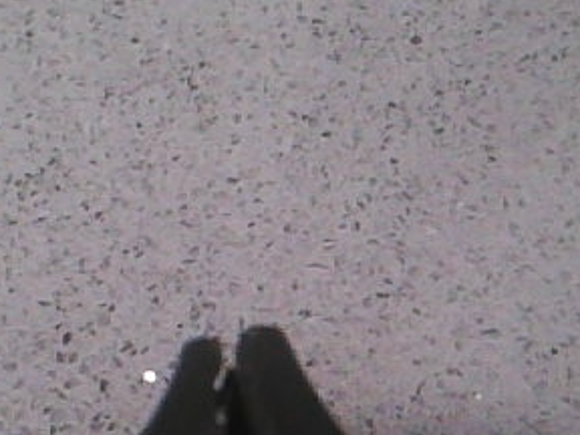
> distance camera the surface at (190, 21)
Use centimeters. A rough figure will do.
28 centimeters
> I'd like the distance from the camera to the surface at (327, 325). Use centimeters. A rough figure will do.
25 centimeters
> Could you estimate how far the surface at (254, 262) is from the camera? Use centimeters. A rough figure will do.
25 centimeters
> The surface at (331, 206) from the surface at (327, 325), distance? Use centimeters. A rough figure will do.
3 centimeters
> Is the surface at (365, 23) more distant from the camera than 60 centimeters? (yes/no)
no
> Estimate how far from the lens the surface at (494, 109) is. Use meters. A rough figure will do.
0.28 meters
